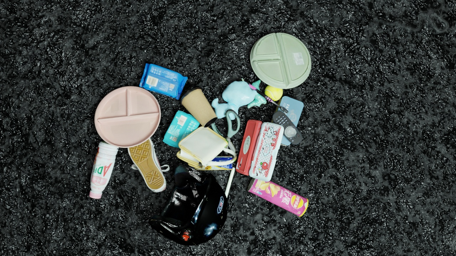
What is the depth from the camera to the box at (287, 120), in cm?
119.2
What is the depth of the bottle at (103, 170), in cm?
114.5
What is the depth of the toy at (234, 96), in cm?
118.8
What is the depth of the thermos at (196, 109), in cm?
114.8
